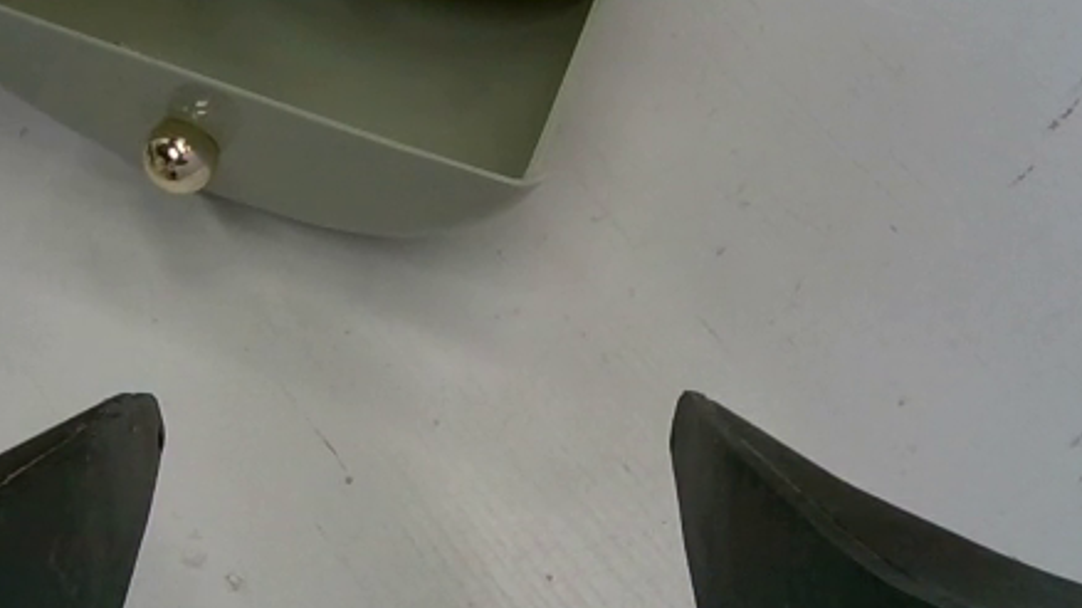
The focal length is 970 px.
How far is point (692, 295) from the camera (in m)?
0.35
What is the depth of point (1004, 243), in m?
0.36
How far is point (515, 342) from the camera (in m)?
0.34
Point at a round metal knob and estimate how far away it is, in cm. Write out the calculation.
Location: (176, 152)
Opposite edges: (153, 130), (207, 185)
Size in pixels = √((207 − 153)² + (185 − 130)²) = 77 px
Physical size ≈ 2.3 cm
Depth = focal length × physical size ÷ size in pixels = 970 × 2.3 ÷ 77 = 29.0 cm
